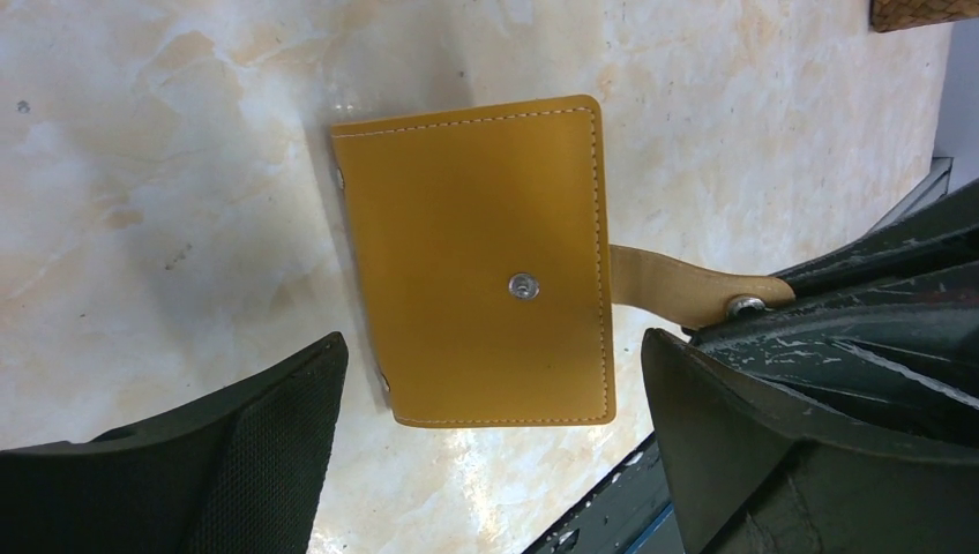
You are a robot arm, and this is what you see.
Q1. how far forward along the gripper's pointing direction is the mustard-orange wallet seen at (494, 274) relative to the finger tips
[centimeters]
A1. 1.5cm

